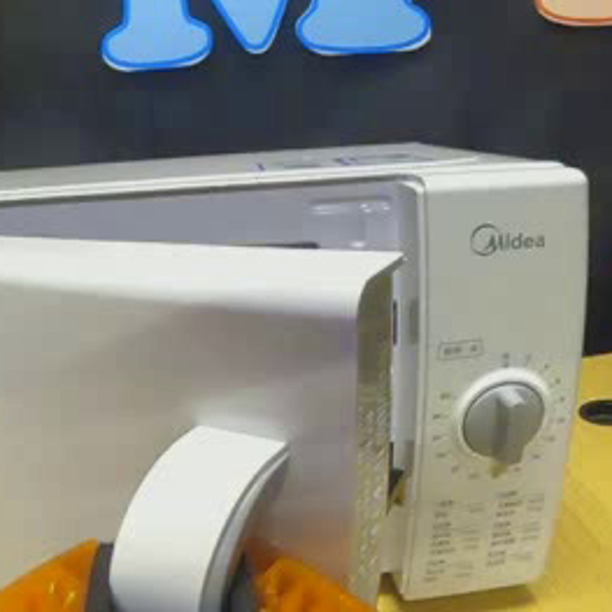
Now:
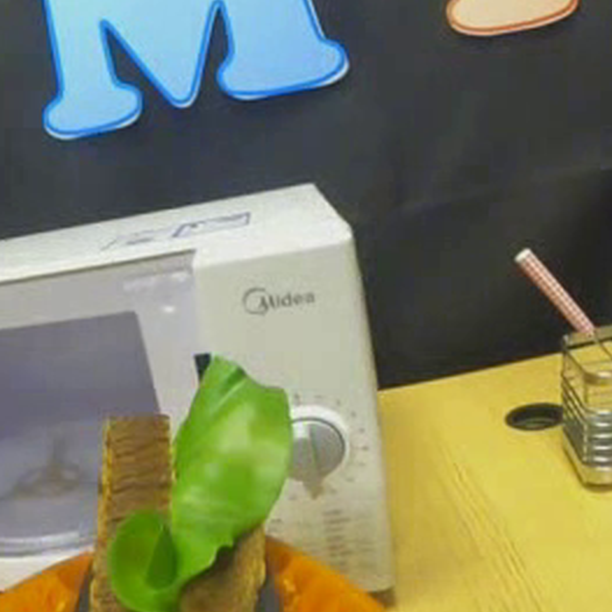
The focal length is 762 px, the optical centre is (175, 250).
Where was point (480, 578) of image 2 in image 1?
[610, 571]
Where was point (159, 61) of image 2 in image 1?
[236, 2]
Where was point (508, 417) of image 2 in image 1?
[575, 412]
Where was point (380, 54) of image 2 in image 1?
[462, 28]
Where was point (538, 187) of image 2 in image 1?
[605, 182]
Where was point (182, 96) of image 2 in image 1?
[257, 42]
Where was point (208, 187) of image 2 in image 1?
[283, 138]
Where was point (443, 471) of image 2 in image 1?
hidden
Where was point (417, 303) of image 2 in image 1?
hidden
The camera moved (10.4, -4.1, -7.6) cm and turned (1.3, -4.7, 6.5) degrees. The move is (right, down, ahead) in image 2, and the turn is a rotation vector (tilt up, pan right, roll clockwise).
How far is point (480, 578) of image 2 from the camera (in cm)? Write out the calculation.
Same point in image 1: (610, 571)
Lens distortion: too large to triangulate
Depth by eye ≈ 37.5 cm
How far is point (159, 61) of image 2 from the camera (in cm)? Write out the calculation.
Same point in image 1: (236, 2)
Lens distortion: too large to triangulate
Depth by eye ≈ 77.8 cm
